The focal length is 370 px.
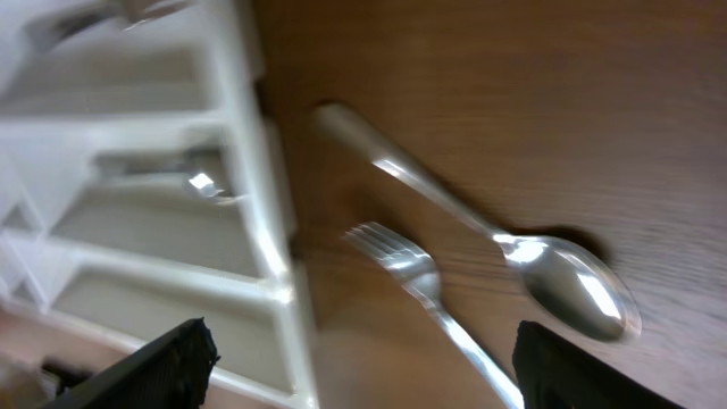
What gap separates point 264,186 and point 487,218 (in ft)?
0.391

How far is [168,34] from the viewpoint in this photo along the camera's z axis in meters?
0.226

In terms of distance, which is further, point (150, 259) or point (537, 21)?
point (150, 259)

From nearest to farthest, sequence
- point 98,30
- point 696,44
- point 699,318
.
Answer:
point 696,44
point 699,318
point 98,30

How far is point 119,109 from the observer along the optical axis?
25.9 centimetres

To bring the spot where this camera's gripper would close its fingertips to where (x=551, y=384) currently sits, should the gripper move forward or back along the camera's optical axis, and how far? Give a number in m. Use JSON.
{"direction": "back", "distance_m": 0.018}

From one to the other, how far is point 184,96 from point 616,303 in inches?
10.85

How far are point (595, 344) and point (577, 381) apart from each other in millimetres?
174

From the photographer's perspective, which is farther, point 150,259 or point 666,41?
point 150,259

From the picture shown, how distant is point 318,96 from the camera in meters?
0.206

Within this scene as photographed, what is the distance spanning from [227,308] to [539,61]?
0.309 m

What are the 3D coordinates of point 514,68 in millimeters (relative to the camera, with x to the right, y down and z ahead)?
(68, -59, 162)

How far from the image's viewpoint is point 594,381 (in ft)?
0.207

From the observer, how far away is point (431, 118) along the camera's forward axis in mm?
187

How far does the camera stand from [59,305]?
393mm

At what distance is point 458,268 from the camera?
0.220m

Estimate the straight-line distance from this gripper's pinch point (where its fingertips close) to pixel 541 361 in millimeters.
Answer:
42

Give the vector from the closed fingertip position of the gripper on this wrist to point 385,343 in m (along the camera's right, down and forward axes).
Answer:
(0.019, 0.070, 0.180)

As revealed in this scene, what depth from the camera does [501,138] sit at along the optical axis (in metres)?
0.177

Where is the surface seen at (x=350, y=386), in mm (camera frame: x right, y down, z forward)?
(-8, 159, 318)

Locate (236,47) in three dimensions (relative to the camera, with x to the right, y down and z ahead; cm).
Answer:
(-5.3, -6.8, 15.9)

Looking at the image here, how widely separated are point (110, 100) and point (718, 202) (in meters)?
0.362

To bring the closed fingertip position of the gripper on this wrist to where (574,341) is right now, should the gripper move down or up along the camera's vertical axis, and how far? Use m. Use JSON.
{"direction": "down", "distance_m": 0.045}

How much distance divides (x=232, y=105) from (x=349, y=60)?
0.209 feet

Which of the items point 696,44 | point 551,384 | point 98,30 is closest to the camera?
point 551,384

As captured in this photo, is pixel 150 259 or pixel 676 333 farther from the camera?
pixel 150 259

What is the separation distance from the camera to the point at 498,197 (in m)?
0.191
